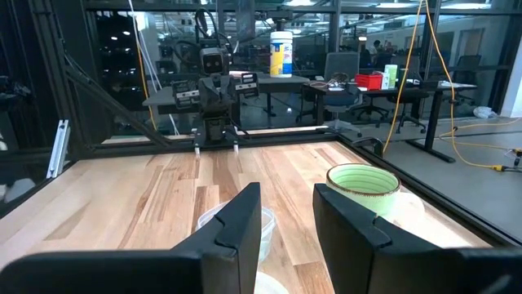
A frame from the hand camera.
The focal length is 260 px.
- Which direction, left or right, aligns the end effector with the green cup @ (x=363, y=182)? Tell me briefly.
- To line up with the green cup @ (x=363, y=182), the gripper must shift right.
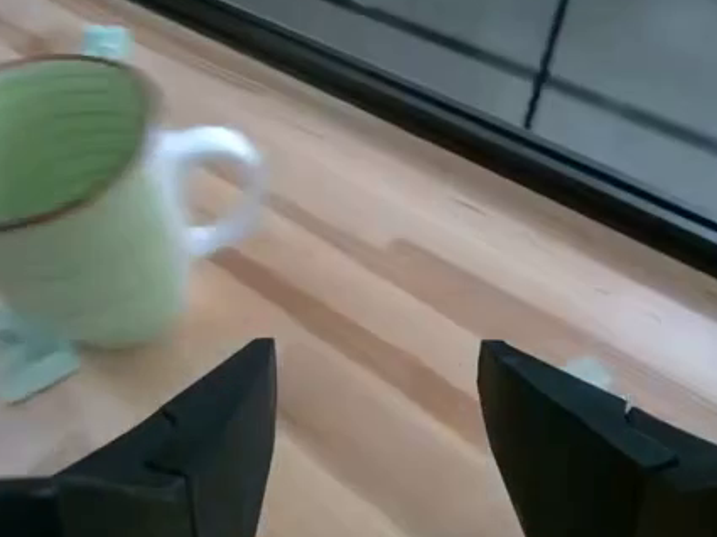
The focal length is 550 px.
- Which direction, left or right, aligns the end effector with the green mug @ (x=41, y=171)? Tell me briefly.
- To line up with the green mug @ (x=41, y=171), the gripper must shift left.
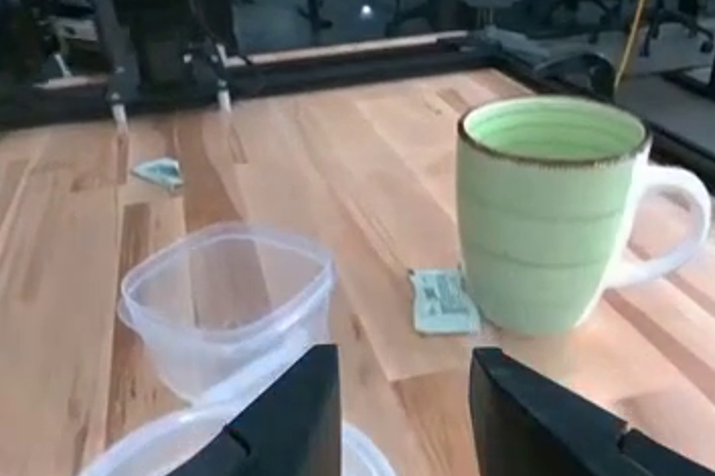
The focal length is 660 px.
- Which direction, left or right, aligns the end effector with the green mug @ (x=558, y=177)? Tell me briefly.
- To line up with the green mug @ (x=558, y=177), the gripper must shift right.
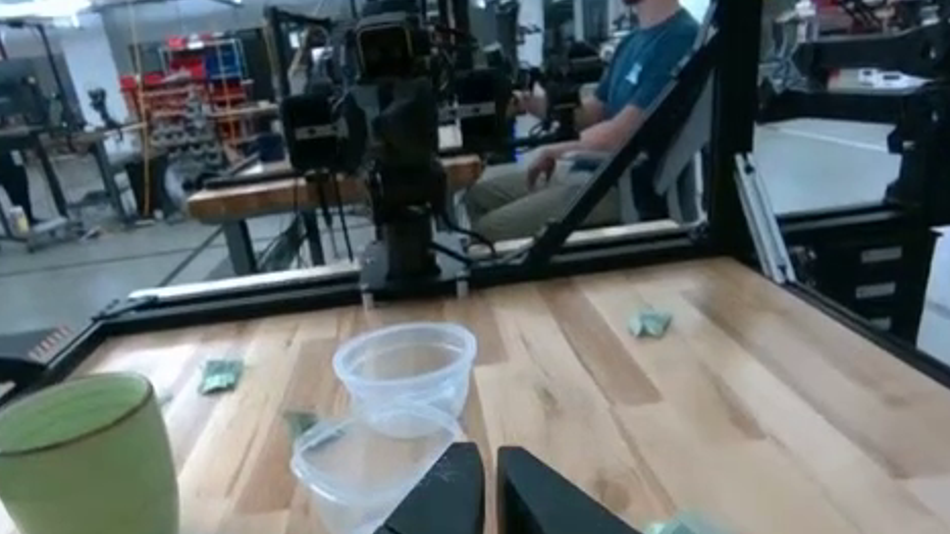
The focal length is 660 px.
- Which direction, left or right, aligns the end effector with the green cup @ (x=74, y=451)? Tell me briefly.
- To line up with the green cup @ (x=74, y=451), the gripper must shift left.
